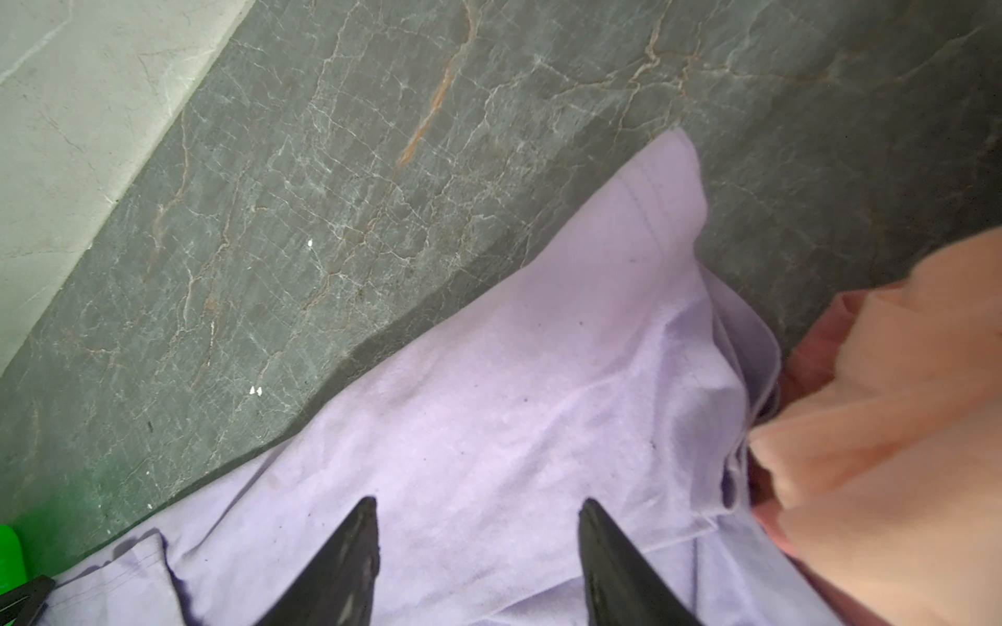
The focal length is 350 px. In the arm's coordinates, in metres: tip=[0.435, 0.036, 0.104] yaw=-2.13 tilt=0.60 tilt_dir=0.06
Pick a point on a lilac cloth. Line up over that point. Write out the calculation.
Lilac cloth: at (593, 385)
Going straight down, the gripper lands at: (533, 432)
Error right in the picture ≈ 0.025 m
Error up in the picture ≈ 0.022 m
Picture right, in the arm's axes = (cos(yaw), sin(yaw)) = (cos(-2.13), sin(-2.13)) = (-0.531, -0.848)
Picture up, in the arm's axes = (-sin(yaw), cos(yaw)) = (0.848, -0.531)
Move = error right × picture right + error up × picture up = 0.025 × (-0.531, -0.848) + 0.022 × (0.848, -0.531) = (0.005, -0.033) m
Goal = tip + move = (0.435, 0.036) + (0.005, -0.033) = (0.440, 0.003) m
Length of the move = √(0.005² + (-0.033)²) = 0.033 m
Already lined up (within 0.02 m)? 0.033 ≥ 0.02, so no
